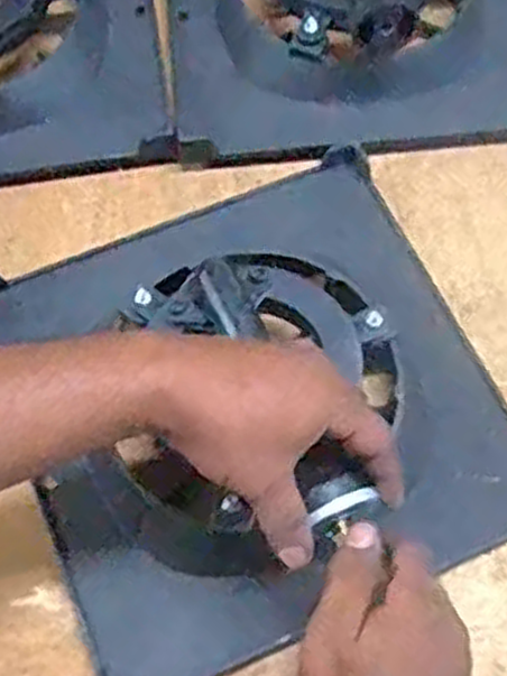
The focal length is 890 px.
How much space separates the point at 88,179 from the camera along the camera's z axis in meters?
0.676

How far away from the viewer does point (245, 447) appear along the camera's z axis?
1.366 ft

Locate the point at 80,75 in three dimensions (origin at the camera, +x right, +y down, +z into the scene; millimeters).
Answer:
(-136, -206, 707)

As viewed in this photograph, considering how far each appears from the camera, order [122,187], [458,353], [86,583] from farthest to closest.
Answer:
[122,187], [458,353], [86,583]

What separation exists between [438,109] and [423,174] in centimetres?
5.4

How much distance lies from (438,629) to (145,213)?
0.372 meters

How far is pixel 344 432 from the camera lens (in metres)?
0.434

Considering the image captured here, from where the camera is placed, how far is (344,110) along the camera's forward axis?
675mm

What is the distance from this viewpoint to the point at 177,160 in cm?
67.6

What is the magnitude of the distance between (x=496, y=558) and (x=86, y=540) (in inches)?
9.92

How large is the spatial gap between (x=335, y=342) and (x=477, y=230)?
0.175 meters

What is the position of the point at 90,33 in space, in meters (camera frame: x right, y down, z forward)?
(-0.129, -0.241, 0.710)

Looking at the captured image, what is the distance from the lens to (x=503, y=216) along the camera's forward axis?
25.81 inches

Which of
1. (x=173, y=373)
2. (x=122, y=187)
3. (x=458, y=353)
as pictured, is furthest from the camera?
(x=122, y=187)

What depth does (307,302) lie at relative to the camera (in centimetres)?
55.5

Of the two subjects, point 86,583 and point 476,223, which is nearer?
point 86,583

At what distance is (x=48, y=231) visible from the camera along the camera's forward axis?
2.158 feet

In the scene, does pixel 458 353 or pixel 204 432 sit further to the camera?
pixel 458 353

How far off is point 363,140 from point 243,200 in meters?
0.103

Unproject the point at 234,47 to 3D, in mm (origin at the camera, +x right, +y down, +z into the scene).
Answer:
(-15, -230, 709)

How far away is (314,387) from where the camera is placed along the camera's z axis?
1.405 feet

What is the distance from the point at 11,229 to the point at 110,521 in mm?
240
